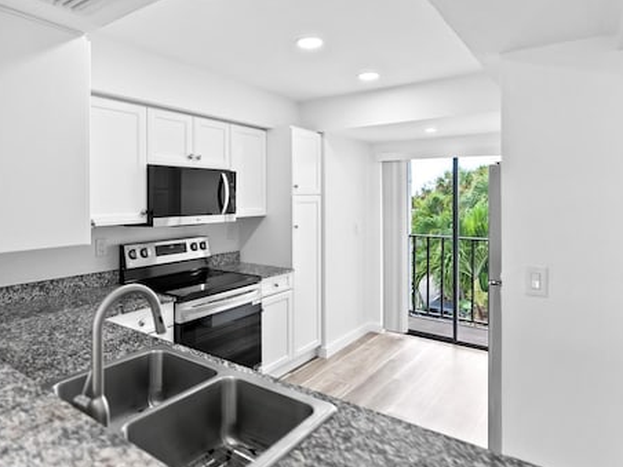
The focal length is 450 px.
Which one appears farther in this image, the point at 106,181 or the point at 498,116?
the point at 498,116

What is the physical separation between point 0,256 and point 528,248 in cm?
260

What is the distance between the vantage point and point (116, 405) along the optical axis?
4.76ft

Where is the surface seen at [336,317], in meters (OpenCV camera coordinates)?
(0.24, 0.80, 4.31)

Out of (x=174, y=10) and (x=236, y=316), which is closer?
(x=174, y=10)

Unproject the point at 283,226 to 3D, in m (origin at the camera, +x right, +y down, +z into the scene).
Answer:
(-0.24, -0.06, 3.66)

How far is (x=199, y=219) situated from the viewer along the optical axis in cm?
305

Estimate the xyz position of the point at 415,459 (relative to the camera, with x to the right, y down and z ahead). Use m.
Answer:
(0.20, 0.44, 0.89)

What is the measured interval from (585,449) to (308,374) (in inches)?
86.8

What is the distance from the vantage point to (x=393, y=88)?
11.7ft

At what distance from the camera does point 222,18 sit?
2226mm

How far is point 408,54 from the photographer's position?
9.20 ft

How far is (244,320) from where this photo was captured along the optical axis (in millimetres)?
3100

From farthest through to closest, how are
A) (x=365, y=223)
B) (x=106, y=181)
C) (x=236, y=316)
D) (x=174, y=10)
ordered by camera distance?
(x=365, y=223) → (x=236, y=316) → (x=106, y=181) → (x=174, y=10)

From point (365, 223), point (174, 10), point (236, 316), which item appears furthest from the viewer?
point (365, 223)

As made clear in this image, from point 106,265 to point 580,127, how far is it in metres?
2.69

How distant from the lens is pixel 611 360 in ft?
5.94

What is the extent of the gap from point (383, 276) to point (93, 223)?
325cm

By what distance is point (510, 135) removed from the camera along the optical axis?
1951 mm

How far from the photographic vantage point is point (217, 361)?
4.67 ft

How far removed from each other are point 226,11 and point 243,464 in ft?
6.47

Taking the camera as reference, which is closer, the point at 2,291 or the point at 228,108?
the point at 2,291

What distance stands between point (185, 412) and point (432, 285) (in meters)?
4.19
